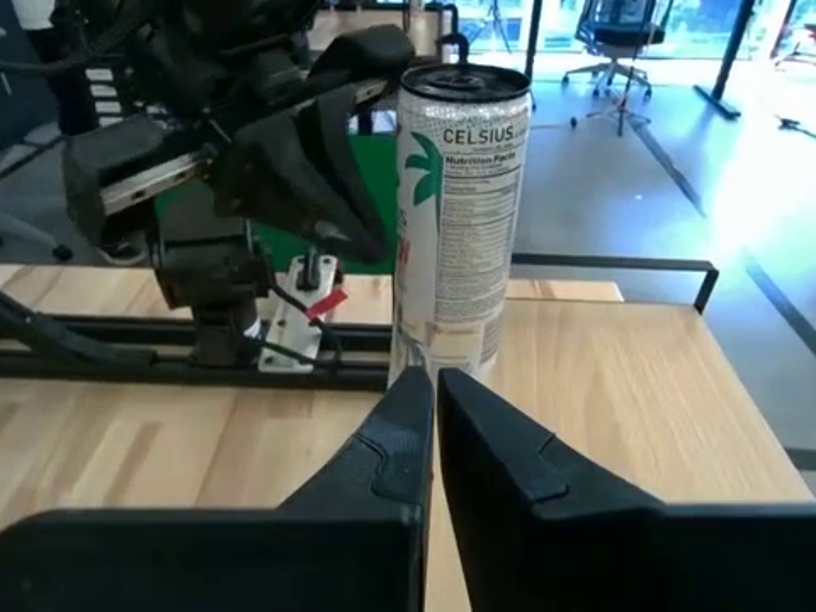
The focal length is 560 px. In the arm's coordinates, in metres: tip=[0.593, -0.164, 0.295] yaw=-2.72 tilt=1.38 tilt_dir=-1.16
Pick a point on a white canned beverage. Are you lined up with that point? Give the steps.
White canned beverage: at (464, 102)
Going straight down, the gripper lands: below the picture
Gap right in the picture ≈ 0.018 m
Gap up in the picture ≈ 0.150 m
Picture right, in the arm's axes = (cos(yaw), sin(yaw)) = (cos(-2.72), sin(-2.72)) = (-0.912, -0.409)
Picture up, in the arm's axes = (-sin(yaw), cos(yaw)) = (0.409, -0.912)
Move = gap right · picture right + gap up · picture up = 0.018 · (-0.912, -0.409) + 0.150 · (0.409, -0.912) = (0.045, -0.144) m
Target = tip + move = (0.593, -0.164) + (0.045, -0.144) = (0.638, -0.308) m
Distance to move = √(0.045² + (-0.144)²) = 0.151 m
Lined up (within 0.02 m)? 0.151 ≥ 0.02, so no
